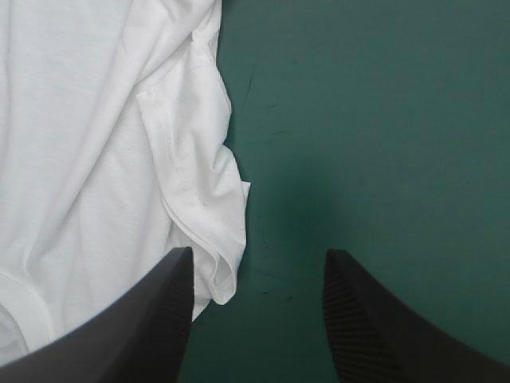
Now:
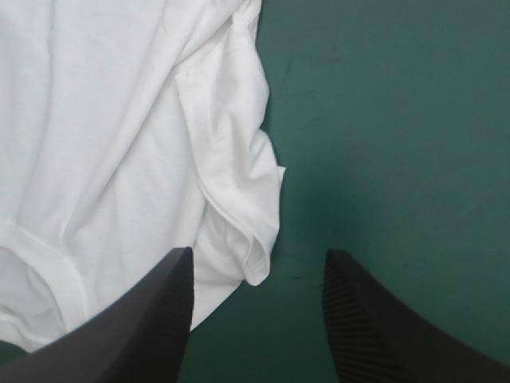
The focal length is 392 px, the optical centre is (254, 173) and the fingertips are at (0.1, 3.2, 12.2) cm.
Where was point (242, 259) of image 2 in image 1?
[208, 278]
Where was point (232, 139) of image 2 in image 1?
[195, 157]
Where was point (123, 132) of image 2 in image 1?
[85, 154]
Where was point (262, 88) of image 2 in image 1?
[224, 106]
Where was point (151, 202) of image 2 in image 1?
[115, 224]
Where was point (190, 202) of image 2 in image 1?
[155, 222]
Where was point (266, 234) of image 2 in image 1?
[232, 251]
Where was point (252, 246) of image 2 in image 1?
[218, 264]
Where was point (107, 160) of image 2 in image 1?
[70, 183]
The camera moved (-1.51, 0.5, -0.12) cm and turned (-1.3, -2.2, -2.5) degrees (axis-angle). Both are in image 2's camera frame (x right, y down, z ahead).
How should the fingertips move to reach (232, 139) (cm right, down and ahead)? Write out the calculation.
Match in image 1: (195, 157)
Lens distortion: small
Without the rotation = (195, 157) rotated by (1.3, 2.2, 2.5) degrees = (211, 146)
Parallax in x = 211 - 232 = -21 px
Pixels from centre = 211 - 254 = -43 px
Depth = (focal length * move right - pixels from centre * move ahead) / parallax = (392 * (-1.51) - (-43) * (-0.12)) / (-21) = (-591.92 - 5.16) / (-21) = -597.08 / (-21) = 28.4 cm
Right of the camera = (x - centre x) * depth / focal length = (232 - 254) * 28.4 / 392 = -1.6 cm
Down from the camera = (y - centre y) * depth / focal length = (139 - 173) * 28.4 / 392 = -2.5 cm
From the fingertips = (right, down, depth) - fingertips = (-1.6, -2.5, 28.4) - (0.1, 3.2, 12.2) = (-1.7, -5.7, 16.2) cm
Is that point where the fingertips would close? no
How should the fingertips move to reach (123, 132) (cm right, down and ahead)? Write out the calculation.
Match in image 1: (85, 154)
Lens distortion: small
Without the rotation = (85, 154) rotated by (1.3, 2.2, 2.5) degrees = (103, 139)
Parallax in x = 103 - 123 = -20 px
Pixels from centre = 103 - 254 = -151 px
Depth = (focal length * move right - pixels from centre * move ahead) / parallax = (392 * (-1.51) - (-151) * (-0.12)) / (-20) = (-591.92 - 18.12) / (-20) = -610.04 / (-20) = 30.5 cm
Right of the camera = (x - centre x) * depth / focal length = (123 - 254) * 30.5 / 392 = -10.2 cm
Down from the camera = (y - centre y) * depth / focal length = (132 - 173) * 30.5 / 392 = -3.2 cm
From the fingertips = (right, down, depth) - fingertips = (-10.2, -3.2, 30.5) - (0.1, 3.2, 12.2) = (-10.3, -6.4, 18.3) cm
Is that point where the fingertips would close? no
